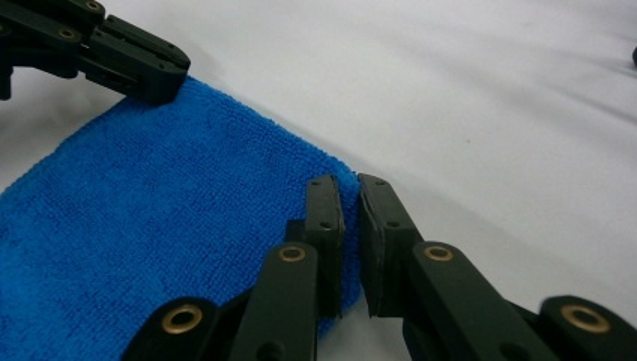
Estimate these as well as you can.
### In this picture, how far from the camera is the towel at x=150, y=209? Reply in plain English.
From where the picture was taken, the towel at x=150, y=209 is about 124 mm away.

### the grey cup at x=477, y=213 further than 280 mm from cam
There isn't a grey cup in this view.

